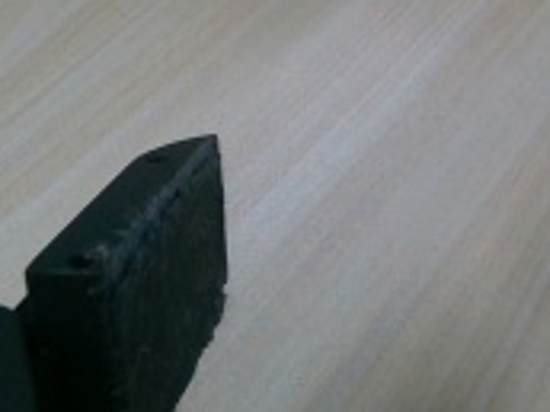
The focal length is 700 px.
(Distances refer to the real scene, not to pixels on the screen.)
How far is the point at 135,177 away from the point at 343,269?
0.072 meters

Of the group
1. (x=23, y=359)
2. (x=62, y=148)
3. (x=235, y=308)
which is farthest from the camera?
(x=62, y=148)

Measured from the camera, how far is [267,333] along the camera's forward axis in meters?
0.147

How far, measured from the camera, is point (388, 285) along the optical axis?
0.149m

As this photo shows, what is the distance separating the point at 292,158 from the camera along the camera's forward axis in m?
0.166

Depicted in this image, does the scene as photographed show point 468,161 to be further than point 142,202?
Yes

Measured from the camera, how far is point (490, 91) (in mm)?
173

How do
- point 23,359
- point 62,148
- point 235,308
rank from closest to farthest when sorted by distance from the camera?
point 23,359
point 235,308
point 62,148

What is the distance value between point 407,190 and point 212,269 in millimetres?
73

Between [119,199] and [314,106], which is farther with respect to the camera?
[314,106]

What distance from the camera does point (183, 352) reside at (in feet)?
0.291

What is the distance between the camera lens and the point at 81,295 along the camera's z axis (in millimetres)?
71

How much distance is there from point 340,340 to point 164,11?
0.337ft

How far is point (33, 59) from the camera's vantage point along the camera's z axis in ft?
0.609

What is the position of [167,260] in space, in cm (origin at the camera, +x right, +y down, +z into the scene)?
(-1.2, 0.6, 8.4)

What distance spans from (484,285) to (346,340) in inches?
1.26

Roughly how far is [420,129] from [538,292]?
49 mm

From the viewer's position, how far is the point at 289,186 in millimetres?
163

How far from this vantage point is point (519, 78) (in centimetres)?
17.4

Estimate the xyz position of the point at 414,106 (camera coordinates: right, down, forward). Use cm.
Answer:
(3.5, -2.5, 17.2)

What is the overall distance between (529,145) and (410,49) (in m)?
0.042

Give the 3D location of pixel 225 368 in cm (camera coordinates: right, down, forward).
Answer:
(-0.9, 3.2, 14.4)
